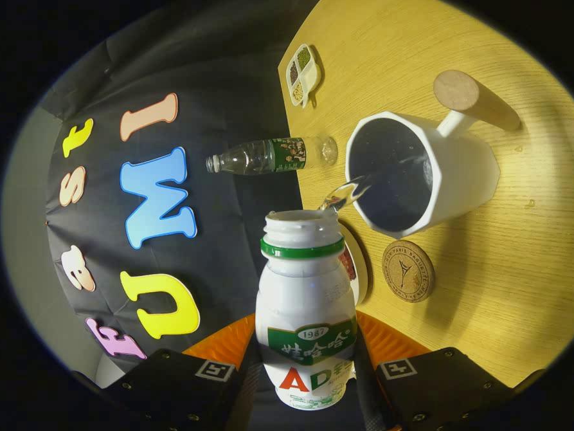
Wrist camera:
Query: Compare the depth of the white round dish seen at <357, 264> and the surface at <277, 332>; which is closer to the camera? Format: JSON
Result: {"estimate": "surface at <277, 332>"}
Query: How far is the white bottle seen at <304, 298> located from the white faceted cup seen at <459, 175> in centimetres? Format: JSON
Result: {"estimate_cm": 10.5}
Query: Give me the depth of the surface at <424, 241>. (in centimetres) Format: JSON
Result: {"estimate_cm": 20.3}
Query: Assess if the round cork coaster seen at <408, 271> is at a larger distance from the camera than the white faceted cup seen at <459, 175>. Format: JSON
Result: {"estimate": true}
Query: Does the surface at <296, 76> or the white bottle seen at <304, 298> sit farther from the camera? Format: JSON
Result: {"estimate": "surface at <296, 76>"}
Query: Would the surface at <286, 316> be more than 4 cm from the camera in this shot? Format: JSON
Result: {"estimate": true}
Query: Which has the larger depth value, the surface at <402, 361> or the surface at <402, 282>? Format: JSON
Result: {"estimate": "surface at <402, 282>"}
